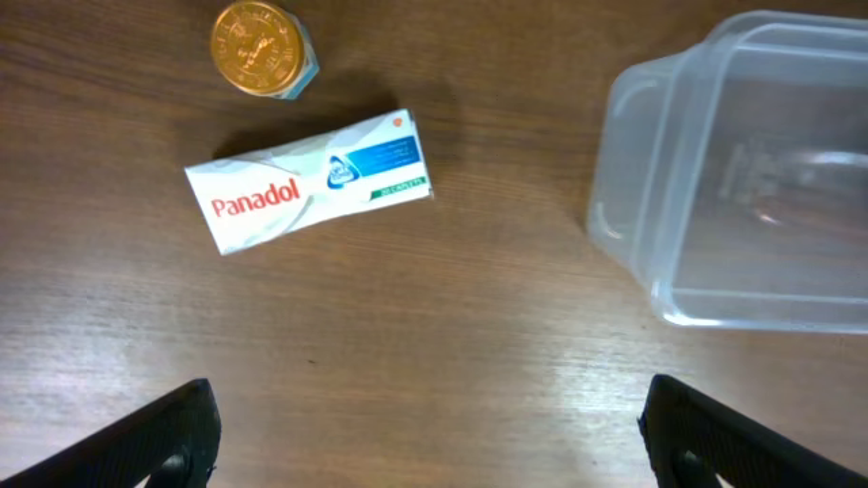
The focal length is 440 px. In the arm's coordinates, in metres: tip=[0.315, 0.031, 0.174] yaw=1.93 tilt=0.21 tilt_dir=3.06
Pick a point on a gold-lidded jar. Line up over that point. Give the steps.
Gold-lidded jar: at (263, 54)
Where the gripper would land: (408, 218)
Gap right in the picture: about -0.064 m
Gap up in the picture: about 0.086 m
Picture right, in the arm's axes = (cos(yaw), sin(yaw)) = (cos(1.93), sin(1.93)) = (-0.352, 0.936)
Picture up, in the arm's axes = (-sin(yaw), cos(yaw)) = (-0.936, -0.352)
Move = gap right * picture right + gap up * picture up = -0.064 * (-0.352, 0.936) + 0.086 * (-0.936, -0.352) = (-0.058, -0.090) m
Target = tip + move = (0.315, 0.031) + (-0.058, -0.090) = (0.257, -0.059) m
Length of the move = sqrt((-0.058)^2 + (-0.090)^2) = 0.107 m
Already lined up (within 0.02 m)? 0.107 >= 0.02, so no
